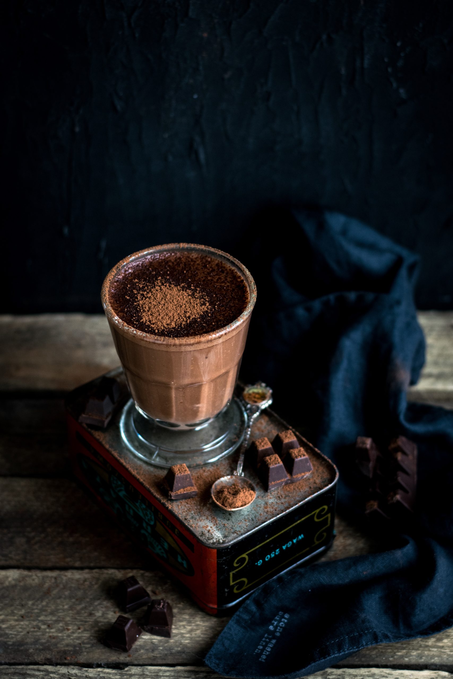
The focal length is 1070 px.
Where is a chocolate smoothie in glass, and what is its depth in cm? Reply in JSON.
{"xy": [179, 329], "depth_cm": 58.6}
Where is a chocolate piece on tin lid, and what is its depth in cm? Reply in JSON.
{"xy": [102, 403], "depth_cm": 64.5}
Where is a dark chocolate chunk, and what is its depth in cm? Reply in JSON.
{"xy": [388, 479], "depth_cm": 66.1}
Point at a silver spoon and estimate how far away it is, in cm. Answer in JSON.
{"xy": [253, 411], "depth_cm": 66.2}
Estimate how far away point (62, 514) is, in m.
0.664
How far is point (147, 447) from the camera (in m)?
0.635
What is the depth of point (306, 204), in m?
0.767
